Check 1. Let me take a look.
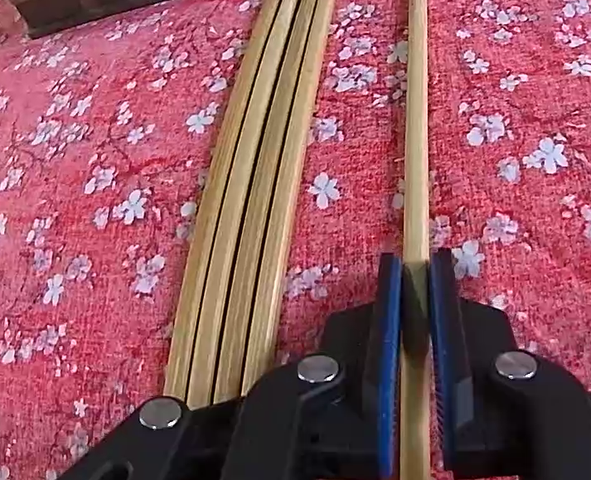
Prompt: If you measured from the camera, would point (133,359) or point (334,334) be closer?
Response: Point (334,334).

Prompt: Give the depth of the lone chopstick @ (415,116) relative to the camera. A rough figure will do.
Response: About 6 inches.

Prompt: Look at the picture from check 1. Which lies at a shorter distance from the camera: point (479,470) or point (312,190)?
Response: Point (479,470).

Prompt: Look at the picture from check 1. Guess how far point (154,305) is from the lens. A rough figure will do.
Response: About 6 inches.

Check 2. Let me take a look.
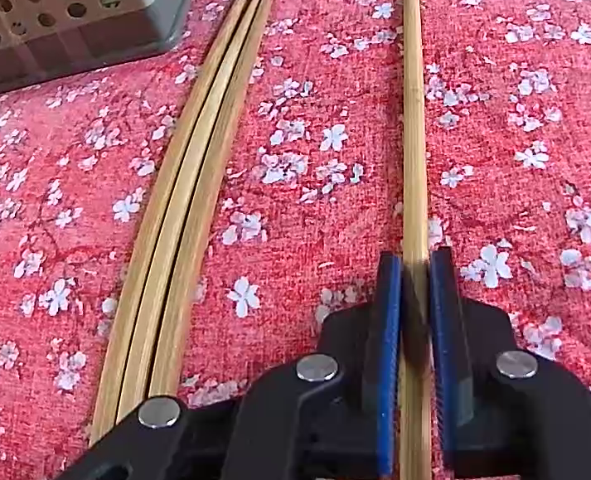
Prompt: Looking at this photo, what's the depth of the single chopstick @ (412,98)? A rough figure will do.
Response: About 6 inches.

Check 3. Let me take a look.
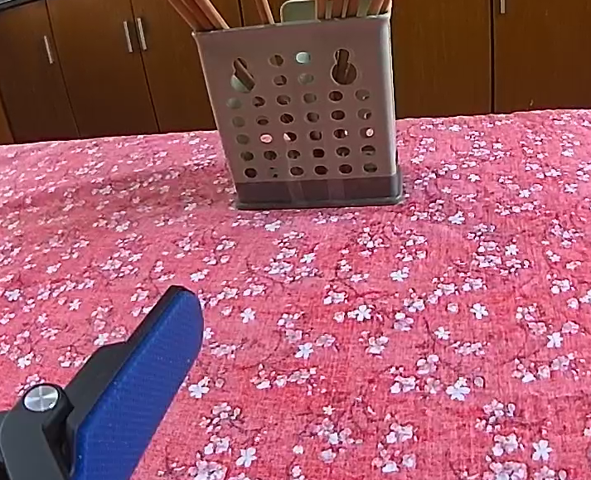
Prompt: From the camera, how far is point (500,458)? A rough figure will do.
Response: About 8 inches.

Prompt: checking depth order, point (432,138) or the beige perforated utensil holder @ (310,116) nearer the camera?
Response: The beige perforated utensil holder @ (310,116).

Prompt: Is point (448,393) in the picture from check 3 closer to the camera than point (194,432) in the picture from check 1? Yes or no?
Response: No.

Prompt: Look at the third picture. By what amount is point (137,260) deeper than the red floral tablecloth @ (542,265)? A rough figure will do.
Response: About 3 inches.

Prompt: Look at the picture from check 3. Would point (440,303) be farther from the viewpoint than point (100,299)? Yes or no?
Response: No.

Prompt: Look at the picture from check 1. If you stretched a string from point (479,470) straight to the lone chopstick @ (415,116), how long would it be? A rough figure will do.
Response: About 4 inches.

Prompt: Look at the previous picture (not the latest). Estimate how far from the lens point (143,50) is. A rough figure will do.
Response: About 8 inches.

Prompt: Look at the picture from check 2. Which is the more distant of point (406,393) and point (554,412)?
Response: Point (406,393).

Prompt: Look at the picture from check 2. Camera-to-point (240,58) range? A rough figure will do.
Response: About 7 inches.

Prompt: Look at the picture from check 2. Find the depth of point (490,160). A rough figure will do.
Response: About 6 inches.

